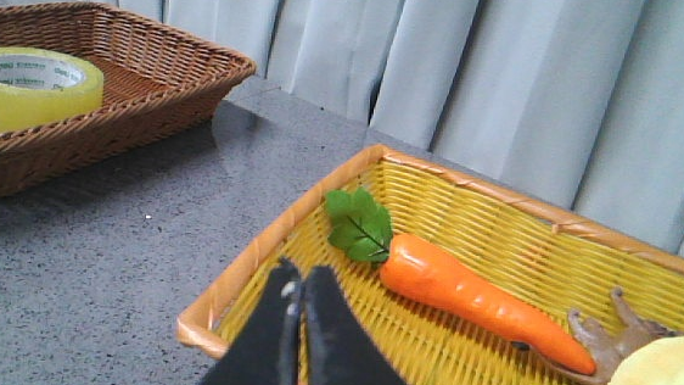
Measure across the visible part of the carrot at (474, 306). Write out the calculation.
Real span ≈ 17.3 cm
Opposite edges: (326, 205), (561, 365)
Span in the image = √((561 − 326)² + (365 − 205)²) = 284 px
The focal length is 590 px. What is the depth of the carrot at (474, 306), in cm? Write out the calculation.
Distance from the camera = focal length × real span ÷ span in the image = 590 × 17.3 ÷ 284 = 35.9 cm
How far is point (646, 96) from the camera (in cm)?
58.2
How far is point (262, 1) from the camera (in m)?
0.750
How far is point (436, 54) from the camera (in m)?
0.651
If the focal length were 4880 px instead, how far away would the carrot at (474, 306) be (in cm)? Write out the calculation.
Distance from the camera = focal length × real span ÷ span in the image = 4880 × 17.3 ÷ 284 = 297.3 cm
